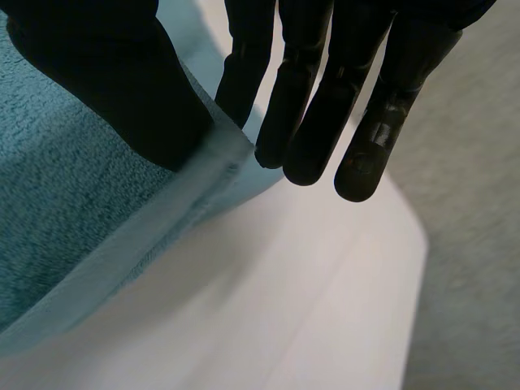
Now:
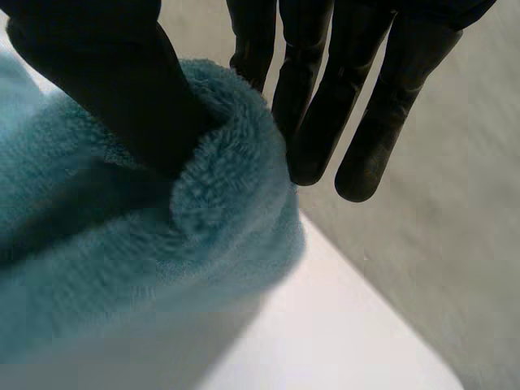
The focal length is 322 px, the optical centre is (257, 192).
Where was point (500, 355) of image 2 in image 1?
[467, 212]
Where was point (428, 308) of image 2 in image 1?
[412, 164]
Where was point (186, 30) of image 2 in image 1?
out of view
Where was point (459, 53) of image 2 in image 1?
out of view
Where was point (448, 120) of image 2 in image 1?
out of view
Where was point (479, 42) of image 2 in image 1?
out of view
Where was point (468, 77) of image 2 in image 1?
out of view
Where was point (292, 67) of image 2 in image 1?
moved
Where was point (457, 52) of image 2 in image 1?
out of view
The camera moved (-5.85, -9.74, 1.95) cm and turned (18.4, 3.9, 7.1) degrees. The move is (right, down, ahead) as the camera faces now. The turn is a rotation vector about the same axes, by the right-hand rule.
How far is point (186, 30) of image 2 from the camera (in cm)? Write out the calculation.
Same point in image 1: out of view, so can't triangulate
Depth: about 67.4 cm
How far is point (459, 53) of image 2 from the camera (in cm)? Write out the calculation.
Same point in image 1: out of view, so can't triangulate
Depth: about 47.7 cm
